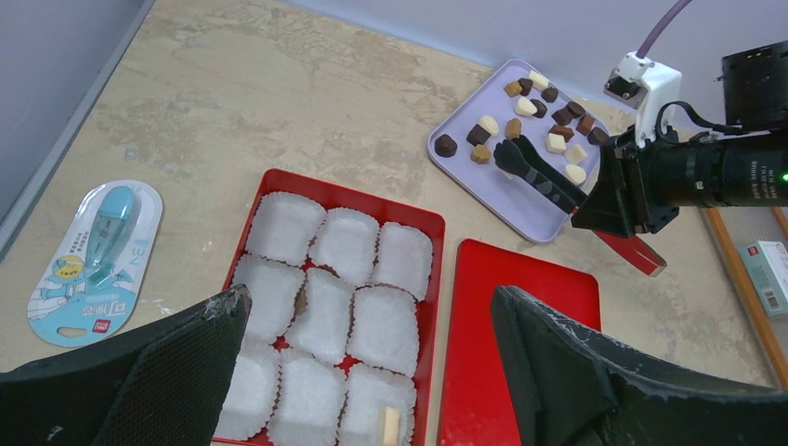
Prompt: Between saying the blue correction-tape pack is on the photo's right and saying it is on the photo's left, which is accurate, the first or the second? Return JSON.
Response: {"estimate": "the second"}

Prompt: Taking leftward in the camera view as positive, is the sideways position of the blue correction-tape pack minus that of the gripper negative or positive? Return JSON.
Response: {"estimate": "positive"}

